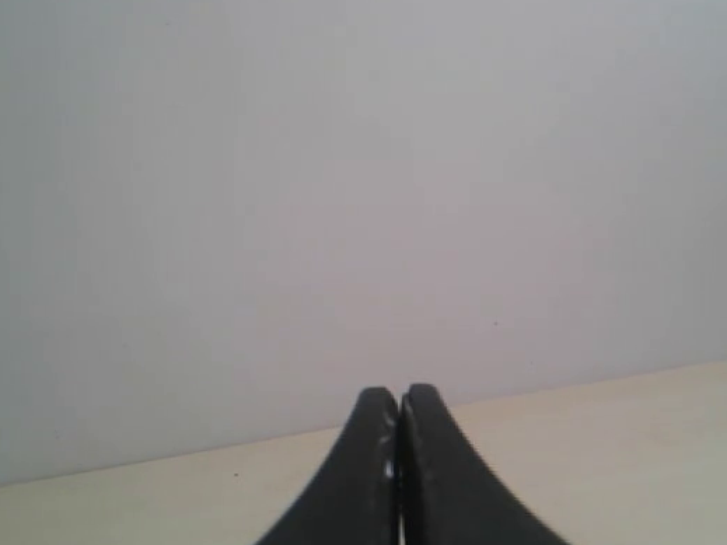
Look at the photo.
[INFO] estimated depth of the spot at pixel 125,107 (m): 0.607
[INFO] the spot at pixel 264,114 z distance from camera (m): 0.610
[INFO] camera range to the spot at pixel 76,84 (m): 0.600
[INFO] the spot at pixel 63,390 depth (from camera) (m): 0.699
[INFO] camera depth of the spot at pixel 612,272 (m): 0.665
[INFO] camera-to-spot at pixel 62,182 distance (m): 0.629
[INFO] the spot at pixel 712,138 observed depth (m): 0.625
